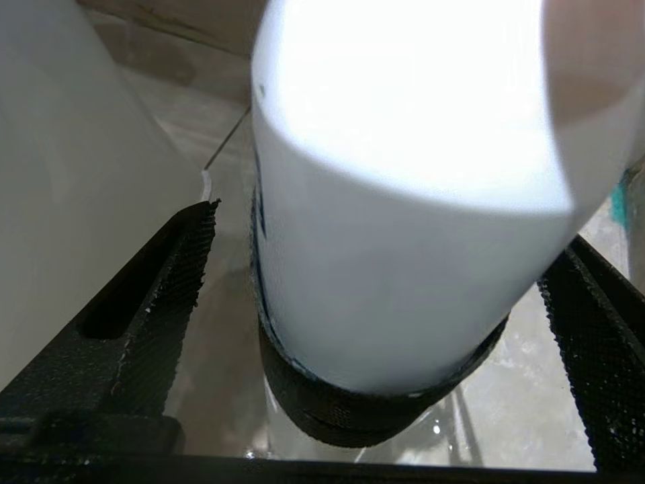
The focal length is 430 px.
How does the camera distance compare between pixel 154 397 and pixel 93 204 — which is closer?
pixel 154 397

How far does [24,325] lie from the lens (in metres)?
0.175

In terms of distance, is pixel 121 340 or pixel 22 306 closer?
pixel 121 340

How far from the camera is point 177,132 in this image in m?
0.349

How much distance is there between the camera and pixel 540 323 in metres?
0.288

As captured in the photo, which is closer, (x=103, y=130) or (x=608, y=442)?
(x=608, y=442)

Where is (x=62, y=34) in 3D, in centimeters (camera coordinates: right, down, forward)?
(-9.0, -7.2, 15.0)

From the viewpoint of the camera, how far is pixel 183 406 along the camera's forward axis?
9.44 inches

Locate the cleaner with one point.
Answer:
(409, 222)

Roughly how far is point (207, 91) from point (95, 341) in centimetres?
34.0

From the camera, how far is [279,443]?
0.234m

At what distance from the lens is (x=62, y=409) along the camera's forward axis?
6.5 centimetres

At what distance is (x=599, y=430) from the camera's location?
0.273ft

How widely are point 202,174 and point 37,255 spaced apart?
0.160 metres

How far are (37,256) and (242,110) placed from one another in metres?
0.235

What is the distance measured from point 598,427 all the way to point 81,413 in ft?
0.305

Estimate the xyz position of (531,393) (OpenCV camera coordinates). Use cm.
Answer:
(12.8, 9.3, 26.1)

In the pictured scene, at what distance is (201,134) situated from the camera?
0.350m
